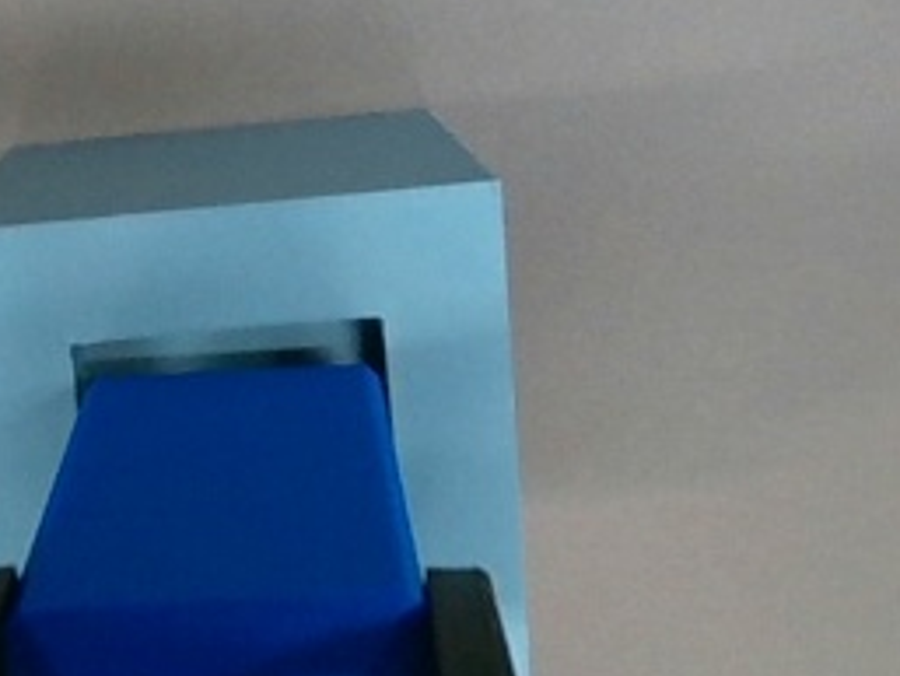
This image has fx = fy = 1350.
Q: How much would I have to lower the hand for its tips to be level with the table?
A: 13.6 cm
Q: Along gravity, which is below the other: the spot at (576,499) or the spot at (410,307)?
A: the spot at (576,499)
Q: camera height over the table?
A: 28.0 cm
